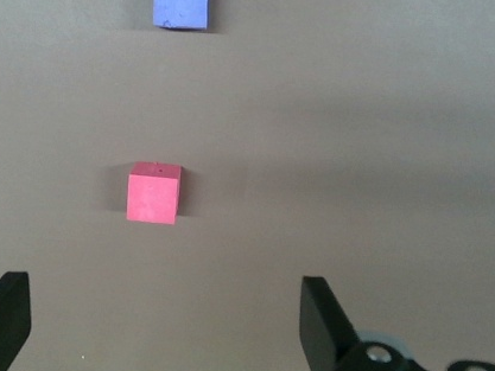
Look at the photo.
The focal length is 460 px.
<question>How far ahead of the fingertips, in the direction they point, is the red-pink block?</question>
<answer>39.0 cm</answer>
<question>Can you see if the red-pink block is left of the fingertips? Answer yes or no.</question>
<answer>yes</answer>
